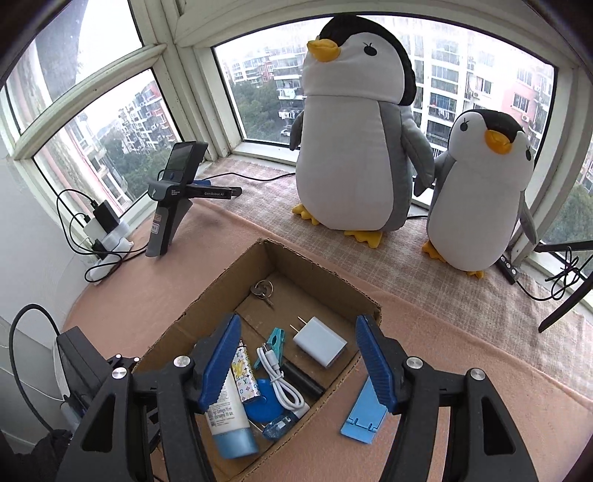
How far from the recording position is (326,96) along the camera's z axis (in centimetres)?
20.5

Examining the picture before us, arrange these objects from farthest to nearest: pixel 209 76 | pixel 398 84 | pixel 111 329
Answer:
pixel 209 76, pixel 111 329, pixel 398 84

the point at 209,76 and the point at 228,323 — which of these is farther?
the point at 209,76

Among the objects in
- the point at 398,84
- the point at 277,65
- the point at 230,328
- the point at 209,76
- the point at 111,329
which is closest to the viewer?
the point at 230,328

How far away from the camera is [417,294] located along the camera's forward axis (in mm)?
260

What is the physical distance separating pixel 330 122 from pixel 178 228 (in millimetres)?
353

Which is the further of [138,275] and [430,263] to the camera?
[138,275]

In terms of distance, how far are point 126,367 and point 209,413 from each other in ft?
0.384

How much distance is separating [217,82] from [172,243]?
389 millimetres

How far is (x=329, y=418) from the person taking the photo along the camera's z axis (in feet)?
0.637

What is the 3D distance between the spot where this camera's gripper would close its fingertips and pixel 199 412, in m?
0.080

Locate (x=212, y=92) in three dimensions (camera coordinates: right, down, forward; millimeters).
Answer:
(-202, -388, 411)

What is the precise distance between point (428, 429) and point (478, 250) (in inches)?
10.23

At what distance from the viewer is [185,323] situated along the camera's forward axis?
0.763 feet

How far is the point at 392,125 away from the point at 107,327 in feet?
1.791

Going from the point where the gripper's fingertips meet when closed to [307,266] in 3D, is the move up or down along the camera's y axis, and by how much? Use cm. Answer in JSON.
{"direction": "up", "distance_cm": 2.6}

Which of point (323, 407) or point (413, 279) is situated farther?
point (413, 279)

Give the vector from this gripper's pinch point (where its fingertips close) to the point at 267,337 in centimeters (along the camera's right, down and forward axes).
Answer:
(-3.6, 5.9, 12.5)

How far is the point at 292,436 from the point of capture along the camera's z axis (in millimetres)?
140

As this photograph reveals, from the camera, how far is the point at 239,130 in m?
0.526

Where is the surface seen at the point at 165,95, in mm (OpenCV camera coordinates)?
(-330, -400, 392)

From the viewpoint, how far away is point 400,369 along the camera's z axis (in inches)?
2.76

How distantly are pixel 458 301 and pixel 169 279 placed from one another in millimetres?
437

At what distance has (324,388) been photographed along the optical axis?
203 mm

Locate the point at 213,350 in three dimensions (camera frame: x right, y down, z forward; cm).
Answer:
(-3.4, 3.8, 8.2)

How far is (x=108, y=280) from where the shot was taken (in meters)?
0.374

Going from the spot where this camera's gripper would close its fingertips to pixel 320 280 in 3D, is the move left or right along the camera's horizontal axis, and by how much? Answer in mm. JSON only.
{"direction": "right", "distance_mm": 23}
